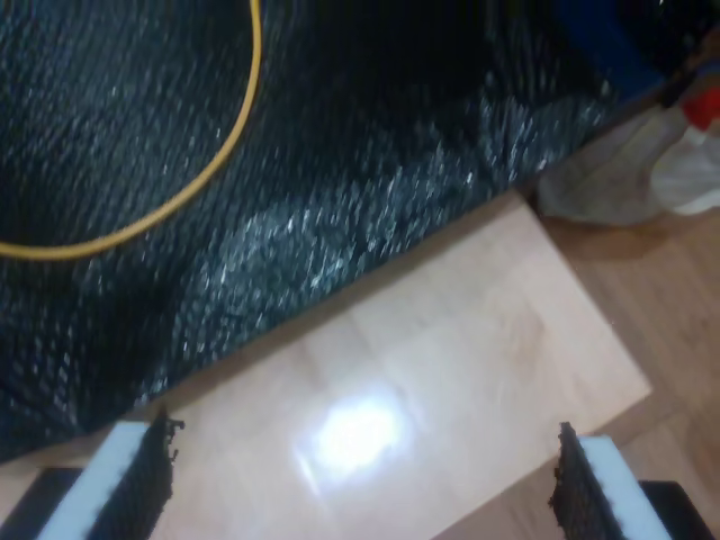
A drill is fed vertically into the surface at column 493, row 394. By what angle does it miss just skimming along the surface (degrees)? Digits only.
90
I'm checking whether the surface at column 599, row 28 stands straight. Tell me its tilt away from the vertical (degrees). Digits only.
87
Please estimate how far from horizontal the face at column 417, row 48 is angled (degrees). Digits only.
1
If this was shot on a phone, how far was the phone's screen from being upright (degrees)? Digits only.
73
